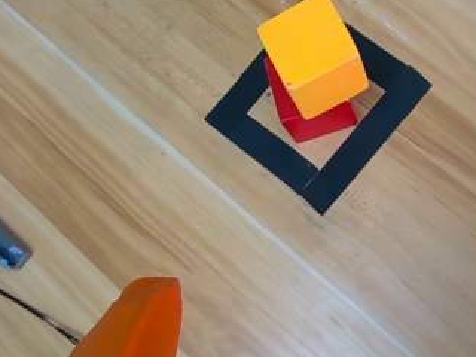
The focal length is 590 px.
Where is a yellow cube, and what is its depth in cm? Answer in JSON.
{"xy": [308, 43], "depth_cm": 27.9}
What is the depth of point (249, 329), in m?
0.354
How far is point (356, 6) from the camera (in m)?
0.362
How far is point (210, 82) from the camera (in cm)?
37.6
